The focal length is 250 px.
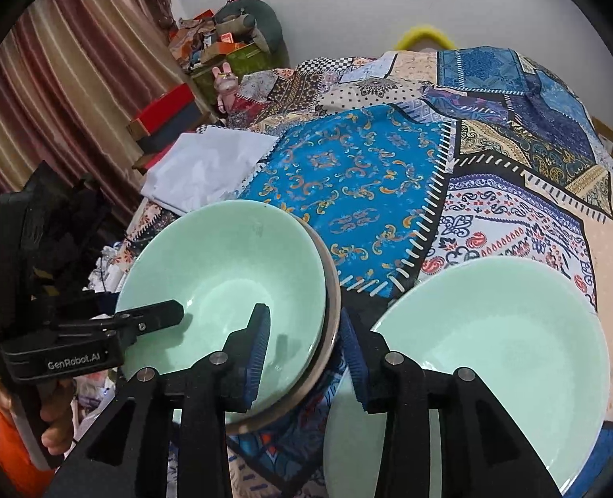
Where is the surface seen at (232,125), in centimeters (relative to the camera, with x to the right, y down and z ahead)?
(-26.3, -44.3, 77.5)

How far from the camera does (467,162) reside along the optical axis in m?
0.20

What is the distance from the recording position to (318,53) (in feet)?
4.03

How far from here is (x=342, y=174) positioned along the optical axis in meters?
0.24

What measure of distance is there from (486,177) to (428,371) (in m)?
0.20

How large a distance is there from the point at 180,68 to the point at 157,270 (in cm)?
169.4

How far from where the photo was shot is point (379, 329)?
11.8cm

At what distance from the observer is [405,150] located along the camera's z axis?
244 millimetres

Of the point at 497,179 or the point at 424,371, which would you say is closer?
the point at 424,371

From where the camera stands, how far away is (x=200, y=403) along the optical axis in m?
0.06

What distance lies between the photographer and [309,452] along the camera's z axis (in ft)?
0.36

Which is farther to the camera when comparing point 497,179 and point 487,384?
point 497,179

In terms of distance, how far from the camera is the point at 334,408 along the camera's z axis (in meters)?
0.10

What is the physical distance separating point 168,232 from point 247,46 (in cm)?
155.1

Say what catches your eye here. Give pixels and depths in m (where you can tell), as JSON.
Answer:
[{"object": "separate pale green bowl", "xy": [507, 339]}, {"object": "pink toy rabbit", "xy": [225, 85], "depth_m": 0.751}, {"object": "striped curtain", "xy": [70, 69]}]

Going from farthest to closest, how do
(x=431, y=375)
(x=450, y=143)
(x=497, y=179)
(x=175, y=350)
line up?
(x=450, y=143), (x=497, y=179), (x=175, y=350), (x=431, y=375)

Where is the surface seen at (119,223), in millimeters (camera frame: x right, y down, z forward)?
(-1235, -178, 1278)

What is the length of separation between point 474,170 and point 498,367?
0.18 metres
